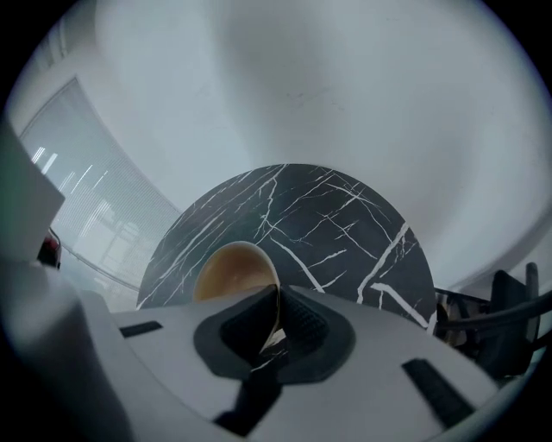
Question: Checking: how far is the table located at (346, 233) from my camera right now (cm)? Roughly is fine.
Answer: approximately 20cm

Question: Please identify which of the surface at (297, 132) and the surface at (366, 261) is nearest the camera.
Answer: the surface at (366, 261)

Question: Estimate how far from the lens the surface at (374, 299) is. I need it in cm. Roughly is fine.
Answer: approximately 13cm

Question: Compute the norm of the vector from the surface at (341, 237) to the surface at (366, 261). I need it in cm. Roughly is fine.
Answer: approximately 5cm

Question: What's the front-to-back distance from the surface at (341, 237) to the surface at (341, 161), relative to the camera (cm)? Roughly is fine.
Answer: approximately 10cm

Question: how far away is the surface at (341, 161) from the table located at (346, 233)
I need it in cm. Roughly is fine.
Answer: approximately 21cm

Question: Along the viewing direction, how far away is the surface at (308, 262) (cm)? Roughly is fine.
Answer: approximately 20cm

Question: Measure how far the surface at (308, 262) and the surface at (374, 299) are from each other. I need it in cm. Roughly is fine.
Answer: approximately 11cm

